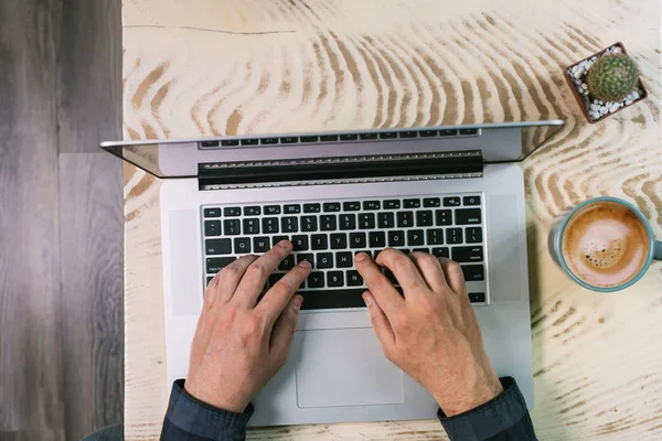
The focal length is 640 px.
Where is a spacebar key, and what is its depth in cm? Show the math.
Location: (332, 299)
Edges: (303, 300), (362, 298)
Size in the image = √((362 - 303)² + (300 - 298)²) = 59 px
Actual size ≈ 5.9 cm
Depth = focal length × actual size / size in the image = 640 × 5.9 / 59 = 64.0 cm
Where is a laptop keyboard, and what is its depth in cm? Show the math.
Location: (350, 238)
Edges: (204, 240), (482, 238)
Size in the image = √((482 - 204)² + (240 - 238)²) = 278 px
Actual size ≈ 28.0 cm
Depth = focal length × actual size / size in the image = 640 × 28.0 / 278 = 64.5 cm
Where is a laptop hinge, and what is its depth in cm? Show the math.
Location: (341, 170)
Edges: (200, 176), (482, 163)
Size in the image = √((482 - 200)² + (176 - 163)²) = 282 px
Actual size ≈ 28.2 cm
Depth = focal length × actual size / size in the image = 640 × 28.2 / 282 = 64.0 cm
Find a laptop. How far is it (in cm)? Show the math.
Location: (340, 226)
Edges: (164, 239), (525, 253)
Size in the image = √((525 - 164)² + (253 - 239)²) = 361 px
Actual size ≈ 36.4 cm
Depth = focal length × actual size / size in the image = 640 × 36.4 / 361 = 64.5 cm
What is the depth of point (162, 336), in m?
0.671
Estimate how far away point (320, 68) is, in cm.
67.7
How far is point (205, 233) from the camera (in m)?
0.652
